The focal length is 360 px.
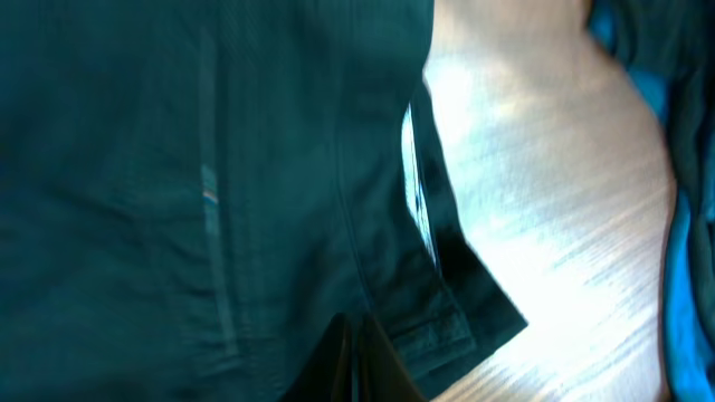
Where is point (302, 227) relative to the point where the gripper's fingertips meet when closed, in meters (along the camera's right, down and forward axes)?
(-0.030, -0.020, 0.105)

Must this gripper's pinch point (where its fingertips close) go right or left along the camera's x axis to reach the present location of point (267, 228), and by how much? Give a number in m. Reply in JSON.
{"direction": "left", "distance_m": 0.047}

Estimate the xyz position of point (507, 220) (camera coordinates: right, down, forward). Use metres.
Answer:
(0.110, 0.014, 0.266)

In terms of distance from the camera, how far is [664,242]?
35.9cm

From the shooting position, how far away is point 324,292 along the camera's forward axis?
0.21 m

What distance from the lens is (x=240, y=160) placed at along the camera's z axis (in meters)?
0.18

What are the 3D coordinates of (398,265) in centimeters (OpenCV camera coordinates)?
(2.5, 3.9, 22.5)

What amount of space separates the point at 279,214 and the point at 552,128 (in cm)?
22.0

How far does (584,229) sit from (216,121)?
298mm

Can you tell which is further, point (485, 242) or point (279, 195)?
point (485, 242)

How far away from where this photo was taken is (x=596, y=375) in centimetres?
32.7

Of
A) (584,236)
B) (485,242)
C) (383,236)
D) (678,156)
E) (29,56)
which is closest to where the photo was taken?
(29,56)

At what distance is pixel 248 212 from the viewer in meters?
0.19

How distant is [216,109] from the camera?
0.18 meters

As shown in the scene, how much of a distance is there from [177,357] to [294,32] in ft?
0.58

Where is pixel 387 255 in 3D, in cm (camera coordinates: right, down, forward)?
(1.7, 3.2, 22.1)

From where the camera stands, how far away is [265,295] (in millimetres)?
193

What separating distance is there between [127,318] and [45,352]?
0.03 meters

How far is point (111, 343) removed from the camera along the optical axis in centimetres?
16.6

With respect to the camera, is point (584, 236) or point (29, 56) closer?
point (29, 56)

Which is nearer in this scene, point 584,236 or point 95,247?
point 95,247

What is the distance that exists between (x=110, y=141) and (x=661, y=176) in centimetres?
44.9

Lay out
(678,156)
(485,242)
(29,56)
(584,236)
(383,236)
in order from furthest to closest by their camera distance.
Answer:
(678,156), (584,236), (485,242), (383,236), (29,56)

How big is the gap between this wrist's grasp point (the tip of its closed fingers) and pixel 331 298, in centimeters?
11.5

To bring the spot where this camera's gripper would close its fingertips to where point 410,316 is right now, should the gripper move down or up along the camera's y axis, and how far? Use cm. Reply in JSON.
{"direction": "down", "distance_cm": 3.8}

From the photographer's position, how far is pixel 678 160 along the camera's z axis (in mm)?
349

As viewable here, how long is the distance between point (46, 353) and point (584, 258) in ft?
1.19
